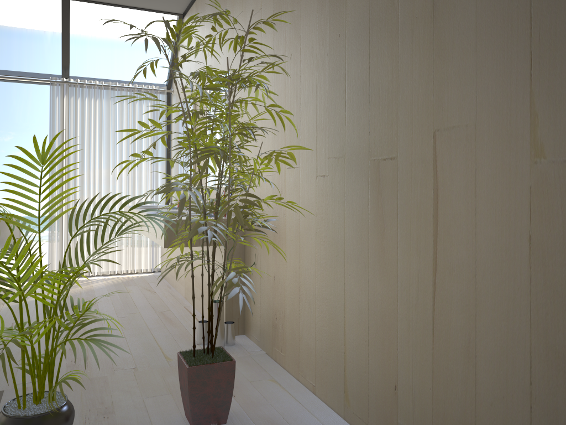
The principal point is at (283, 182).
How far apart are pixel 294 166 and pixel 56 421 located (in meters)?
1.51

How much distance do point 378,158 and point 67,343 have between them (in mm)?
2348

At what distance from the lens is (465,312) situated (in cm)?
145

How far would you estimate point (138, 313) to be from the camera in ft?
12.4

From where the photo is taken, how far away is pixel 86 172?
5.21 m

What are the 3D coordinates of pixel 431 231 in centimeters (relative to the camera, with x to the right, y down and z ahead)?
(48, 16, 159)

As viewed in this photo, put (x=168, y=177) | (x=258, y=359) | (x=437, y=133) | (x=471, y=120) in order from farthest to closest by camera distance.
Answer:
(x=258, y=359)
(x=168, y=177)
(x=437, y=133)
(x=471, y=120)

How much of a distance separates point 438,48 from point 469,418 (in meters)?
1.13

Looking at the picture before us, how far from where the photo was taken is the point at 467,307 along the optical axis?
145 centimetres

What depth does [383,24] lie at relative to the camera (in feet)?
6.04

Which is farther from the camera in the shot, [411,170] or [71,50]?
[71,50]

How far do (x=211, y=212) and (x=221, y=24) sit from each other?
0.75 m

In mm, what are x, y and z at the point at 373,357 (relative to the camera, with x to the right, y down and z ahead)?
(348, 670, 1885)

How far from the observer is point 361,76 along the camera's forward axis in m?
1.98

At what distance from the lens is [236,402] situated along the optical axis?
2.23 meters

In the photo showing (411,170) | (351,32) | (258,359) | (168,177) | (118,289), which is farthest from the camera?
(118,289)

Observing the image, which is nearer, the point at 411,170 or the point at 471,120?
the point at 471,120

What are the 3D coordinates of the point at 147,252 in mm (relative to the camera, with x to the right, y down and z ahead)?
(-1497, 769, 5421)

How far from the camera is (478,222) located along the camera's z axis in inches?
55.4

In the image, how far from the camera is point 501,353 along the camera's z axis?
133cm

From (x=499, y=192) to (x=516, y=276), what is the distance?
0.23m

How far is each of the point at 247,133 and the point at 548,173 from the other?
1182mm

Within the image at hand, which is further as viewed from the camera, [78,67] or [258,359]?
[78,67]
